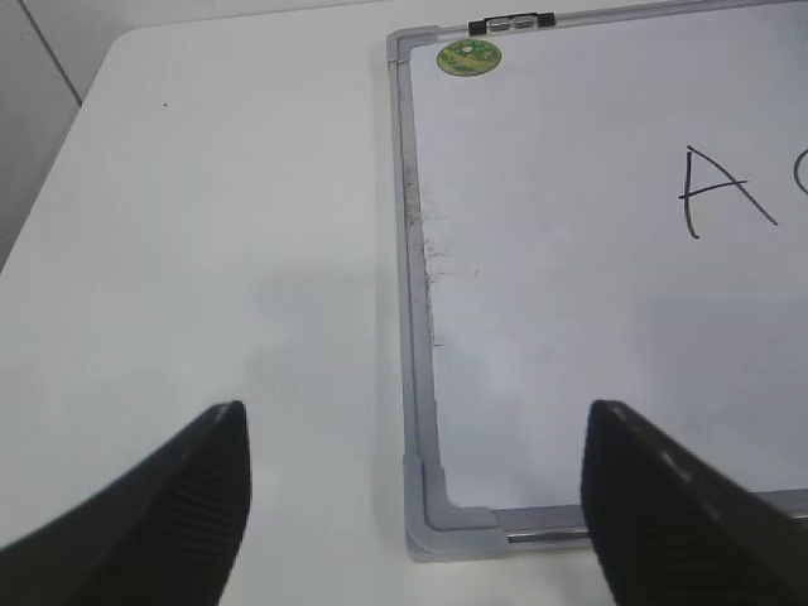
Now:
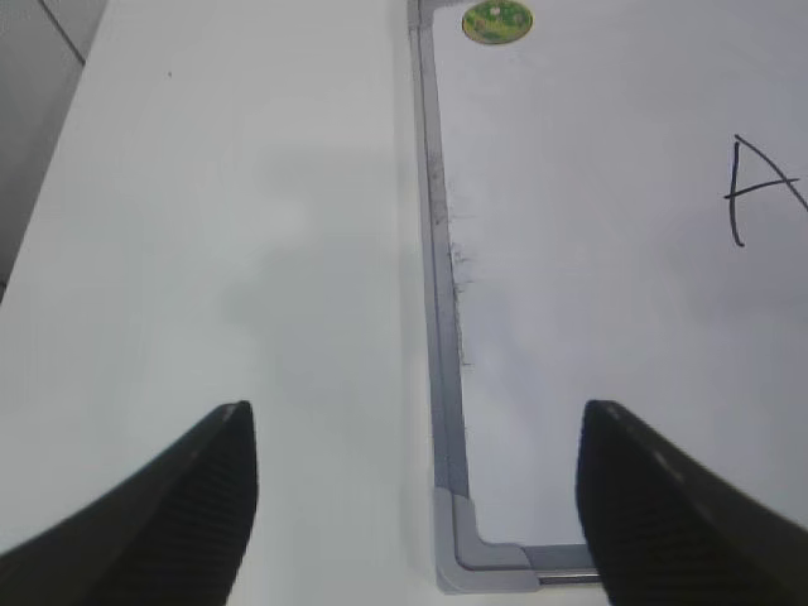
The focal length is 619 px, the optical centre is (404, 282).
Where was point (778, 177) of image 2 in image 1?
[728, 180]
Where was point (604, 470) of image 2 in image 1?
on the gripper
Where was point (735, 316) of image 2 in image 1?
[692, 298]
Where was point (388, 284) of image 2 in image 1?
[364, 277]
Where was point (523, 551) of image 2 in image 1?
[492, 513]
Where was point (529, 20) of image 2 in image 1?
[498, 56]
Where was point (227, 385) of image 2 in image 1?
[204, 370]
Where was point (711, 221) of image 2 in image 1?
[667, 218]
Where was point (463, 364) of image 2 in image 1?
[435, 345]
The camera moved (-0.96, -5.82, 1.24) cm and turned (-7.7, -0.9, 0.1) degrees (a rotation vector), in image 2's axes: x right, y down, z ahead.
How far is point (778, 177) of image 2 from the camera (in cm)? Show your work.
In image 1: (728, 180)
Lens distortion: small
Without the rotation = (728, 180) rotated by (7.7, 0.9, -0.1) degrees = (751, 90)
Shift in y = 90 - 177 = -87 px
Pixels from centre = 90 - 282 = -192 px
Depth = (focal length × move down - pixels from centre × move ahead) / shift = (619 × (-5.82) - (-192) × 1.24) / (-87) = (-3602.58 - (-238.08)) / (-87) = -3364.5 / (-87) = 38.7 cm
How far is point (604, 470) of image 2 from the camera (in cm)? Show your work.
In image 1: it moves with the camera, so can't triangulate
Depth by eye ≈ 10.5 cm
